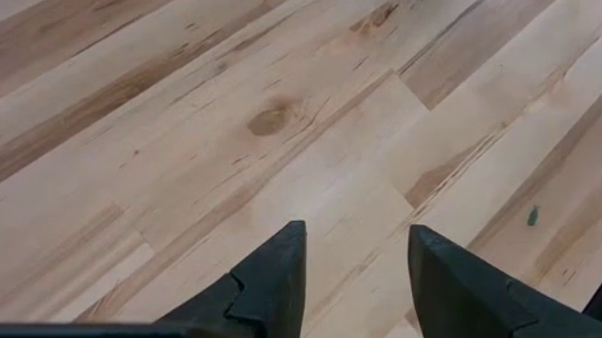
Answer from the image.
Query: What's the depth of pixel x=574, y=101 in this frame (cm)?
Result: approximately 33.9 centimeters
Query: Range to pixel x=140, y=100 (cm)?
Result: approximately 27.1 centimeters
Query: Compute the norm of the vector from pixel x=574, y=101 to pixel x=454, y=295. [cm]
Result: approximately 34.6 centimeters
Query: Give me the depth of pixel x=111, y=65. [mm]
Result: approximately 273 millimeters
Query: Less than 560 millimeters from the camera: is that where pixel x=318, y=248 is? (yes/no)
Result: yes
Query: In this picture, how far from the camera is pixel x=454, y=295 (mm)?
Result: approximately 75 millimeters
